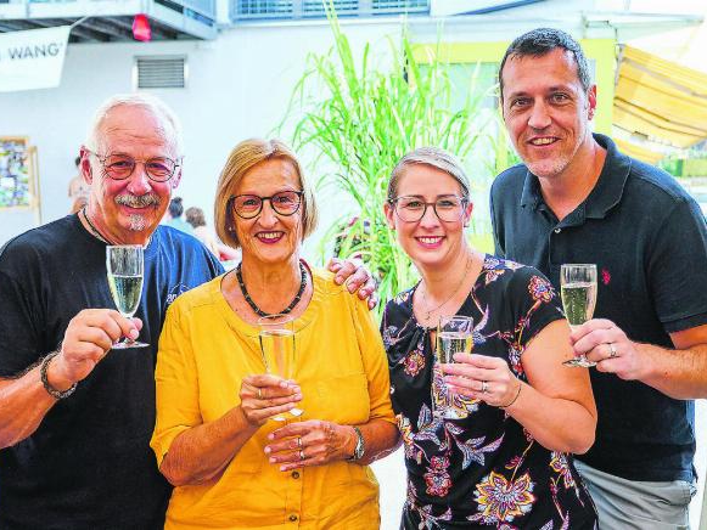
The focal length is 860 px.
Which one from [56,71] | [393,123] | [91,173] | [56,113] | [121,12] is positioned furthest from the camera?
[56,113]

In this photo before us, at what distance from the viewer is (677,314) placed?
215 centimetres

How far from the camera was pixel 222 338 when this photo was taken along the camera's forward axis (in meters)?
2.10

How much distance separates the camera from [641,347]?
77.9 inches

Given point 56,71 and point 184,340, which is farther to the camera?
point 56,71

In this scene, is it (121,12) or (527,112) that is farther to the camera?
(121,12)

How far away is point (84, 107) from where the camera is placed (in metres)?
11.2

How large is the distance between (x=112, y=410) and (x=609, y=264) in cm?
133

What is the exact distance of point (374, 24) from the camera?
9.51 metres

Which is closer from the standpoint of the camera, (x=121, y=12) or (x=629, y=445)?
(x=629, y=445)

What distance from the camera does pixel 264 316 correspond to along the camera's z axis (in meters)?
2.15

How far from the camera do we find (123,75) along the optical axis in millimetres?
10874

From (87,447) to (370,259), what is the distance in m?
2.33

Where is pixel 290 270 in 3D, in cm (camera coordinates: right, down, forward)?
(-16, 1, 221)

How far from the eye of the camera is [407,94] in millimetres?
4172

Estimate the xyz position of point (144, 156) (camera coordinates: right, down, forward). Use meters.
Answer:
(-0.54, -0.28, 2.23)

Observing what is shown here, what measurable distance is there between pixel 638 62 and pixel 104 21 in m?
6.46

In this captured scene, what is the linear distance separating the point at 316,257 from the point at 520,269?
2.59m

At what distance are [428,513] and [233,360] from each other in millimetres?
593

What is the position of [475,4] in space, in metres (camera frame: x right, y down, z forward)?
(1.47, -3.15, 10.31)

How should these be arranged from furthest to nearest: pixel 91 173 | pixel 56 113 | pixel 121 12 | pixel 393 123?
pixel 56 113, pixel 121 12, pixel 393 123, pixel 91 173

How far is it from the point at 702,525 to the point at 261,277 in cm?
139

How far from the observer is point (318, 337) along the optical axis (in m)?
2.15
